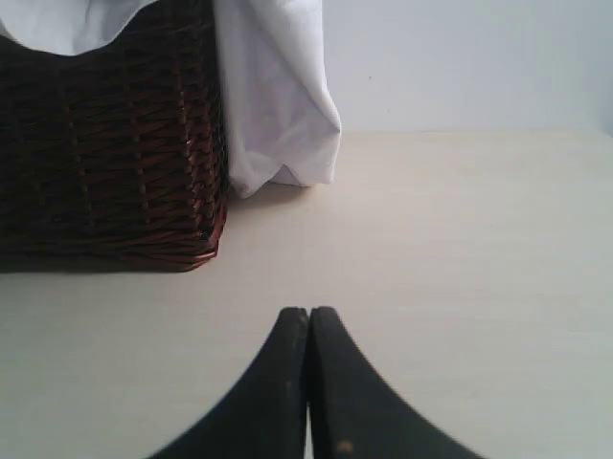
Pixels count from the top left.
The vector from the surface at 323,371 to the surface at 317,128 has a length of 37.1 cm.
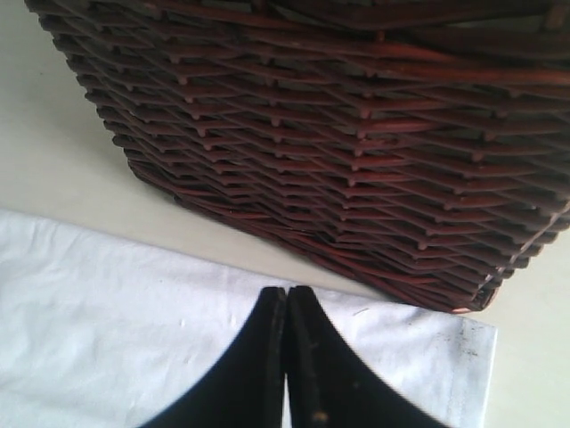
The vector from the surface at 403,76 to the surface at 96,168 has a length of 30.6 cm.
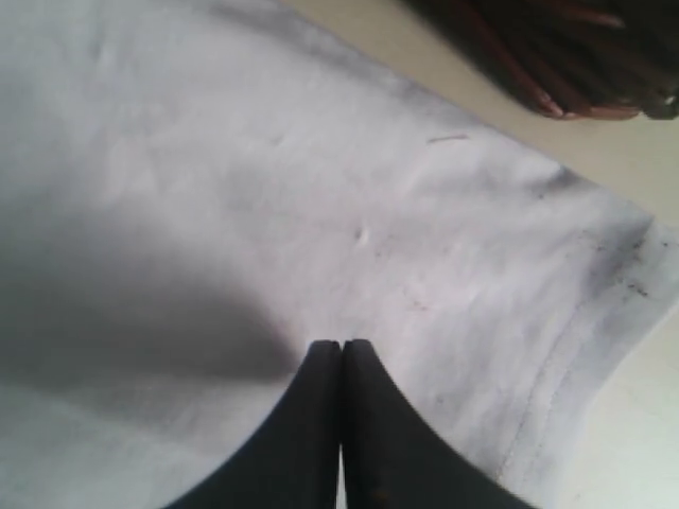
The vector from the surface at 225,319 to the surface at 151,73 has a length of 6.5 cm.
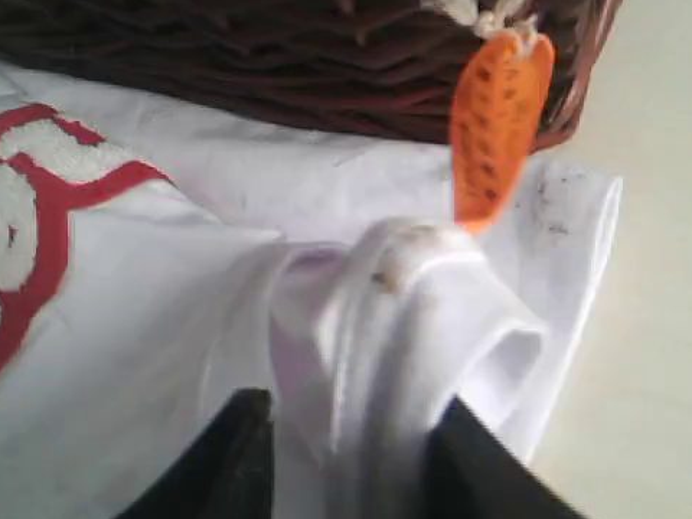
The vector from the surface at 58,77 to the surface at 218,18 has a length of 13.4 cm.
